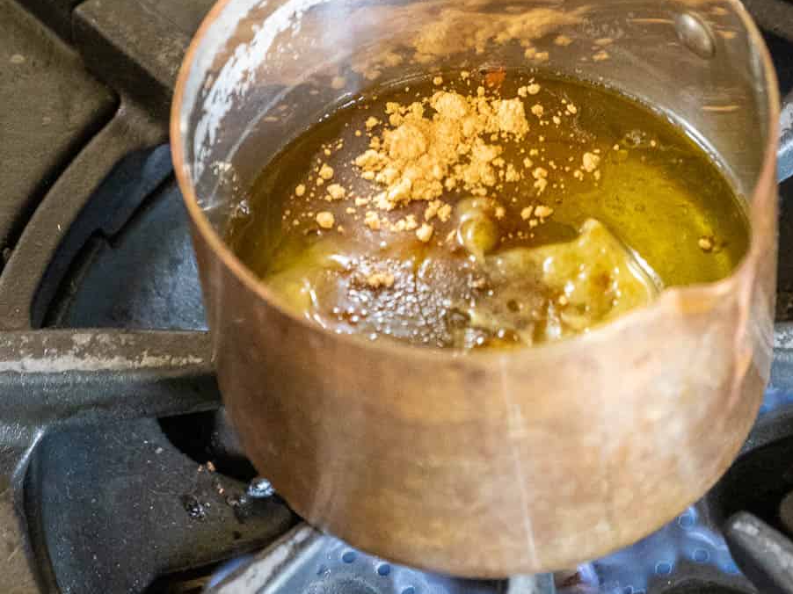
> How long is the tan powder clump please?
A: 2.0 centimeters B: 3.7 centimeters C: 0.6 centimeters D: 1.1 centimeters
B: 3.7 centimeters
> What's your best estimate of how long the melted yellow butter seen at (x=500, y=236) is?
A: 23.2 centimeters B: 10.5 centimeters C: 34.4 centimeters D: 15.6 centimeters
B: 10.5 centimeters
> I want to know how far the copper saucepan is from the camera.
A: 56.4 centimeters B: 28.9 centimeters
A: 56.4 centimeters
